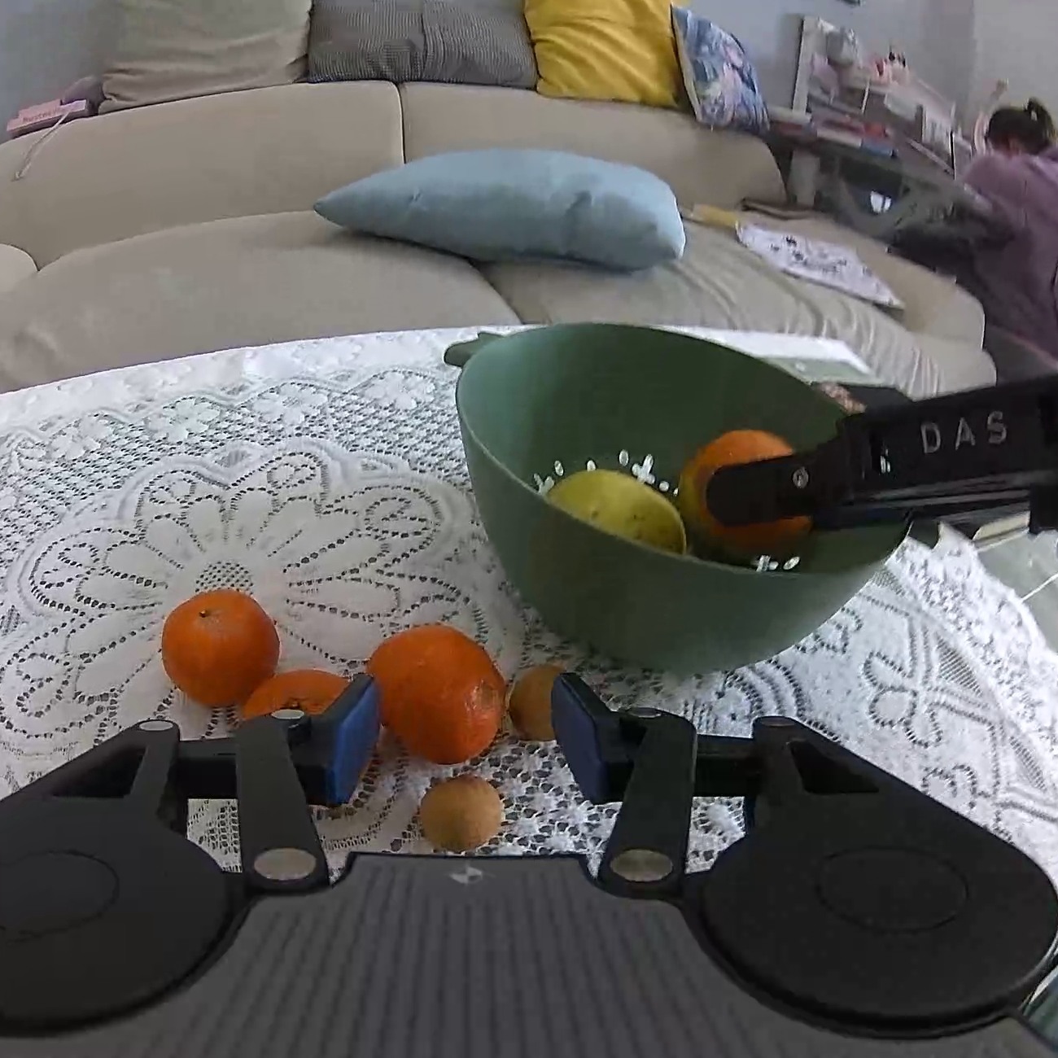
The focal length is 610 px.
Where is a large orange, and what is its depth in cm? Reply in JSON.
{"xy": [438, 692], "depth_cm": 17.7}
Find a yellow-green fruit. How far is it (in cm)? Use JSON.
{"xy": [614, 508], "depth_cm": 21.3}
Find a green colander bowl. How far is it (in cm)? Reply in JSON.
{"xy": [625, 602], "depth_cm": 18.3}
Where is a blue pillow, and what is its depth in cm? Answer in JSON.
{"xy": [510, 203], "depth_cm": 62.6}
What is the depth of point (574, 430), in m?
0.32
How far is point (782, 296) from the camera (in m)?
0.71
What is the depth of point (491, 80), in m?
0.99
